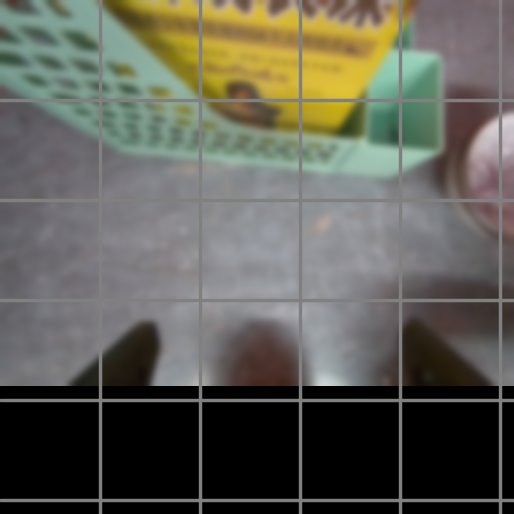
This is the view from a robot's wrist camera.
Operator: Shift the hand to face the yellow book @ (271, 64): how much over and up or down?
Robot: 0.4 centimeters left / 8.2 centimeters up
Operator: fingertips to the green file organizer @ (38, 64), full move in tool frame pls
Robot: 13.9 centimeters left / 8.3 centimeters up / 9.8 centimeters forward
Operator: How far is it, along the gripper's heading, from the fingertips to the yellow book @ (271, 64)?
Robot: 10.3 centimeters
